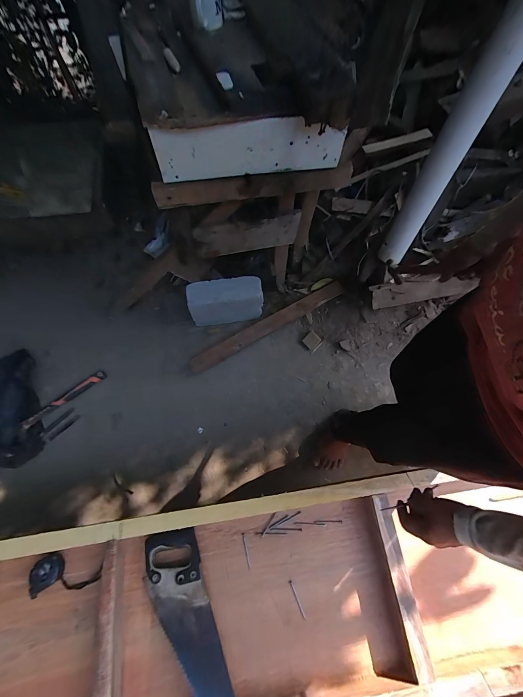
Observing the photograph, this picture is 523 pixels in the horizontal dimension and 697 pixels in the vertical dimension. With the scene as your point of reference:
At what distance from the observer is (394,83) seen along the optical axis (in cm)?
97.0

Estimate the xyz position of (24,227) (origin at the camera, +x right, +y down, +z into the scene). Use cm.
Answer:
(-99.1, -50.7, 123.3)

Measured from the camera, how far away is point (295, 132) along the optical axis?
0.659 metres

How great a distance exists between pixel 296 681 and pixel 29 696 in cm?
52.4

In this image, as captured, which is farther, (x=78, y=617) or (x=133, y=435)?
(x=133, y=435)

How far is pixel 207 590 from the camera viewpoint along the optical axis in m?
0.648

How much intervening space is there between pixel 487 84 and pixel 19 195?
176.6 centimetres

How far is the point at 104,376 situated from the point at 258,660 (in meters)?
0.990

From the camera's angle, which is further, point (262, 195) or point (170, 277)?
point (170, 277)

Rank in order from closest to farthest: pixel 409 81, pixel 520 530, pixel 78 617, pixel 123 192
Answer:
pixel 520 530
pixel 78 617
pixel 409 81
pixel 123 192

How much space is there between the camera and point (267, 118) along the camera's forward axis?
2.039 feet

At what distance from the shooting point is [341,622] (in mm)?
649

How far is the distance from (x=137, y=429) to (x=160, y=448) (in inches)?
4.77

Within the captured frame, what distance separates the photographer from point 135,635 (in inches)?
24.64

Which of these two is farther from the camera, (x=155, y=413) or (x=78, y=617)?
(x=155, y=413)

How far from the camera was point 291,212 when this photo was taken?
0.919m

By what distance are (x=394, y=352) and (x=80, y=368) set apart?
4.121 ft

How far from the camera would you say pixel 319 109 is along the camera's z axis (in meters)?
0.577

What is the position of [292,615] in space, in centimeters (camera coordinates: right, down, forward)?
(6.8, 58.9, 65.1)

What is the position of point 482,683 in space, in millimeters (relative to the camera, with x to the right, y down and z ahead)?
(423, 640, 563)

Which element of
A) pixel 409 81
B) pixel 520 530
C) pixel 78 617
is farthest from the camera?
pixel 409 81

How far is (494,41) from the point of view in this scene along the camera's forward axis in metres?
0.629

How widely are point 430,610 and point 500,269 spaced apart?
757 mm
